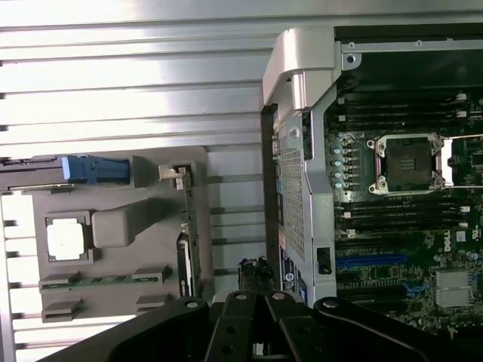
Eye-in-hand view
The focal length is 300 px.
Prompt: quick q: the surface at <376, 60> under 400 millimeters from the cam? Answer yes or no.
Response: yes

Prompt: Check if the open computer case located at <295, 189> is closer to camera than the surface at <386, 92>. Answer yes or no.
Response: yes

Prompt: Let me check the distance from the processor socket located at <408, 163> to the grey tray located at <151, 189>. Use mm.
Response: 320 millimeters

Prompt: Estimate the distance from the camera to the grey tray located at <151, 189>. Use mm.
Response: 370 millimeters

